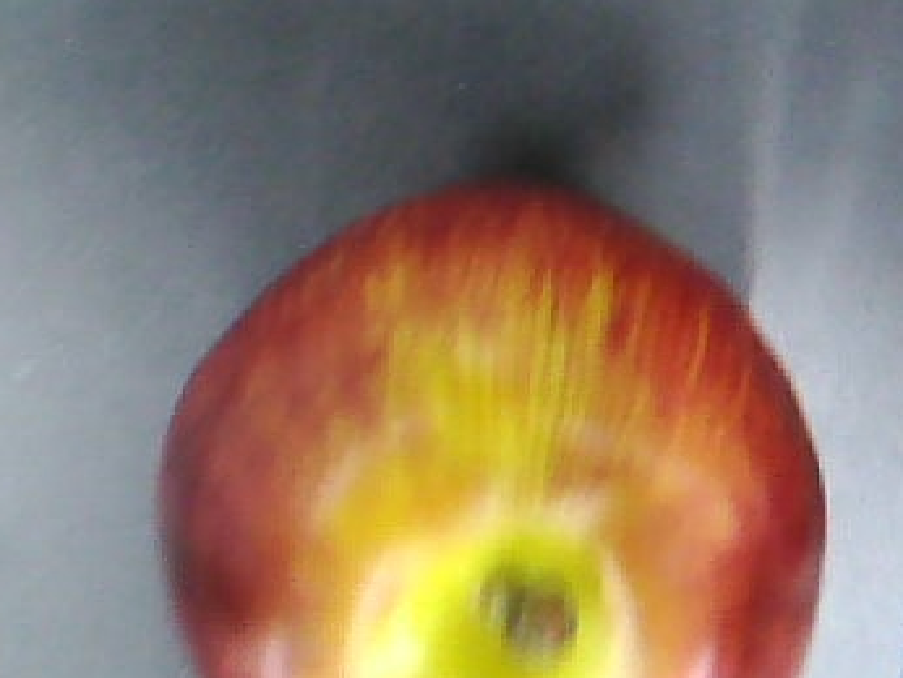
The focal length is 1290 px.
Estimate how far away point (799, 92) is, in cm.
19.1
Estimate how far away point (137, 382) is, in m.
0.216
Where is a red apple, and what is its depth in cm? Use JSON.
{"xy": [491, 504], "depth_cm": 12.7}
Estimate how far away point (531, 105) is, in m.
0.196
